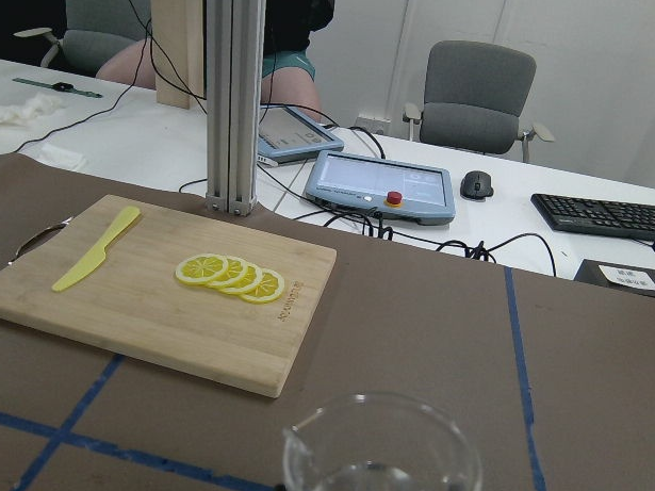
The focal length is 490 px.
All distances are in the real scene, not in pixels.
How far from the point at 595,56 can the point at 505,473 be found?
2.368 metres

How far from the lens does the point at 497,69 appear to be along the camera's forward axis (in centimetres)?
200.5

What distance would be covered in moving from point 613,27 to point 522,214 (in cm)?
166.4

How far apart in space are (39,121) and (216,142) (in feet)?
2.404

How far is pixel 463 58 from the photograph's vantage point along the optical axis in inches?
78.59

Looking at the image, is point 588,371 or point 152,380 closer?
point 152,380

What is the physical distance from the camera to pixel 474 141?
6.811 feet

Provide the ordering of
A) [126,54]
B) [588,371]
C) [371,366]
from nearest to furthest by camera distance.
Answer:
[371,366]
[588,371]
[126,54]

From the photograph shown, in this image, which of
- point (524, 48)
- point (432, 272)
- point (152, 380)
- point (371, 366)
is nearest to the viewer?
point (152, 380)

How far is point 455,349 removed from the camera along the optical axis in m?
0.541

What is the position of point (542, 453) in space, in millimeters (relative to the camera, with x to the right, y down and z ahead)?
(196, 189, 446)

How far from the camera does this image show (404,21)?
2.299m

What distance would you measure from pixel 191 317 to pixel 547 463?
0.364 m

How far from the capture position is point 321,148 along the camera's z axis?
1138 mm

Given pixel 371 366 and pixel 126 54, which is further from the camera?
pixel 126 54

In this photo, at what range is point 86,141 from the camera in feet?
3.585

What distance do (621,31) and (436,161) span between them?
158.1 centimetres

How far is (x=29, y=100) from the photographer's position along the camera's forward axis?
1194mm

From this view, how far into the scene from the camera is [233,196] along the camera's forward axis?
2.251 ft

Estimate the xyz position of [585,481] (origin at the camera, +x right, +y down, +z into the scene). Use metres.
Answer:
(0.225, 0.206, 0.426)

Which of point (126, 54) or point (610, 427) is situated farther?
point (126, 54)

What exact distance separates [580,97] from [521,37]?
0.419 m

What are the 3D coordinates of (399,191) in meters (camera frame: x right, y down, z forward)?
(0.149, -0.112, 1.013)
